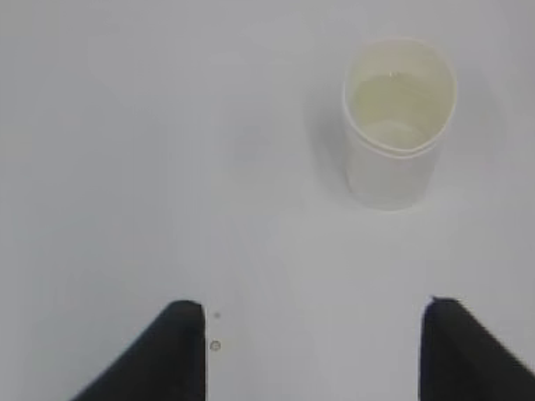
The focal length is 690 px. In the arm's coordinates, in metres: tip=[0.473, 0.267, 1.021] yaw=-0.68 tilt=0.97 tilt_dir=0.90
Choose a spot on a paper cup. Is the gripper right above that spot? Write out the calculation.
Paper cup: pixel (398, 125)
Where the gripper would land: below the image
Error right in the image: about 0.057 m
Error up in the image: about 0.229 m
Image right, in the arm's axes = (cos(yaw), sin(yaw)) = (cos(-0.68), sin(-0.68)) = (0.778, -0.629)
Image up, in the arm's axes = (-sin(yaw), cos(yaw)) = (0.629, 0.778)
Move = error right * image right + error up * image up = 0.057 * (0.778, -0.629) + 0.229 * (0.629, 0.778) = (0.188, 0.142) m
Goal = tip + move = (0.473, 0.267) + (0.188, 0.142) = (0.661, 0.409) m
Distance to move = sqrt(0.188^2 + 0.142^2) = 0.236 m
Lined up (within 0.02 m)? 0.236 >= 0.02, so no
